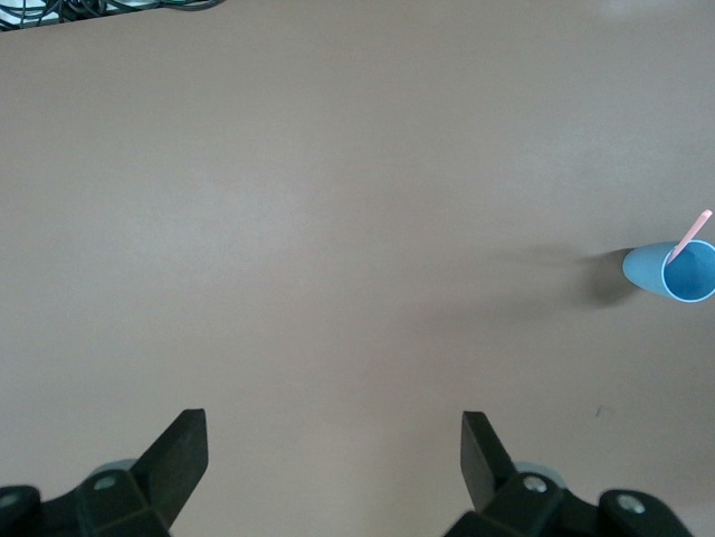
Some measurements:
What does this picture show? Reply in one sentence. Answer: A light blue cup with a pink stick in it is near the right edge of a plain greyish-beige surface, with two black gripper fingers at the bottom.
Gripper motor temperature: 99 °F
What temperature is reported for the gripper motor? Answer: The gripper motor temperature is 99 °F.
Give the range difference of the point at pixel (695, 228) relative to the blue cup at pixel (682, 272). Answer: -9.9 cm.
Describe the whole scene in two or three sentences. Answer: A mostly empty greyish-beige surface fills the view, with a light blue cup holding a pink stick on the right side and a soft shadow to its left. Two black gripper fingers reach in from the bottom edge. A tangle of dark cables is visible in the top left corner.
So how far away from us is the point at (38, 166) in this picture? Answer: 62.7 cm.
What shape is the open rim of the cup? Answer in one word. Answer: Round
